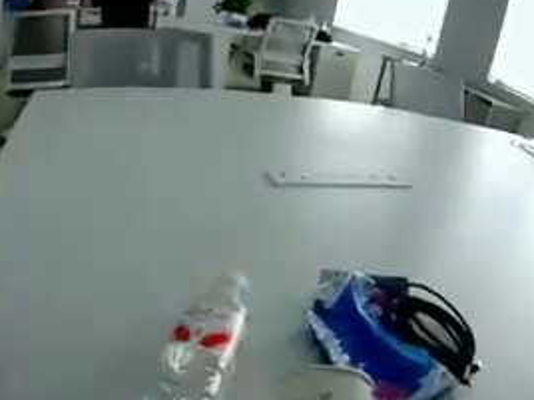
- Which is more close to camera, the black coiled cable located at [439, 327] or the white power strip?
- the black coiled cable
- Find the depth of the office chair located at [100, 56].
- 101.4 centimeters
